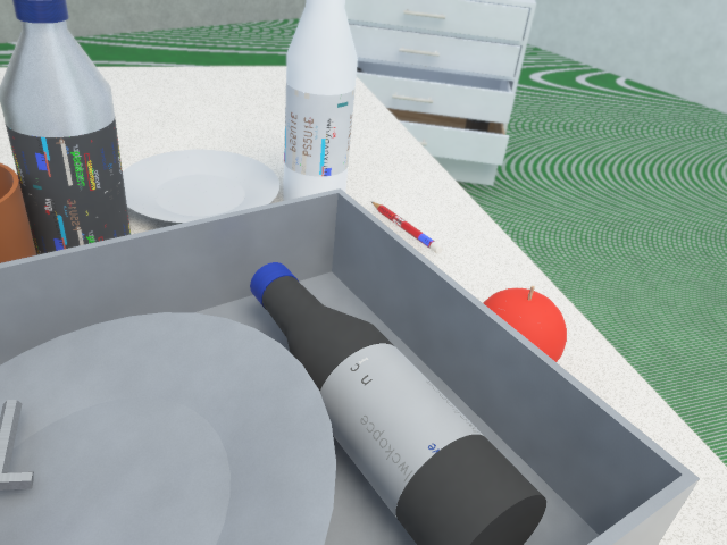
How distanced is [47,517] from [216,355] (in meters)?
0.107

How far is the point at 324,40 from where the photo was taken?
1.650ft

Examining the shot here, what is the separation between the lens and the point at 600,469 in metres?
0.320

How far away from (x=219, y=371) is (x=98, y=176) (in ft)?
0.621

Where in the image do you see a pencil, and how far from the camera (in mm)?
(409, 228), 571 mm

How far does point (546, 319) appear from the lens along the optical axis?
400 mm

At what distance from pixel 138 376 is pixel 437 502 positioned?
176mm

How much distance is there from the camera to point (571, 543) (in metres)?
0.327

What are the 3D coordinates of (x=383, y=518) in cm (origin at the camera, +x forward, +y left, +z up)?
(32.8, -1.0, -12.9)

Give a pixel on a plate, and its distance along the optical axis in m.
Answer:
(198,184), 0.606 m

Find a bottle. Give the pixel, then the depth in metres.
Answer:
[61, 134], 0.405 metres

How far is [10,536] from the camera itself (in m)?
0.286

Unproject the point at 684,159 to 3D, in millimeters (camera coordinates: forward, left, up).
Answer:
(2575, -1317, 464)

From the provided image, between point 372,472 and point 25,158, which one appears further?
point 25,158

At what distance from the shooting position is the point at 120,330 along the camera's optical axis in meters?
0.365

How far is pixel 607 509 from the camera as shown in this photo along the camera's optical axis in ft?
1.060

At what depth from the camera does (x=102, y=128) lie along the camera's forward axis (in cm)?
42.2

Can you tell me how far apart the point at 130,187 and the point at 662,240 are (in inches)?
72.40

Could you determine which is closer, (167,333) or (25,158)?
(167,333)

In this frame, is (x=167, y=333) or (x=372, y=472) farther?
(x=167, y=333)
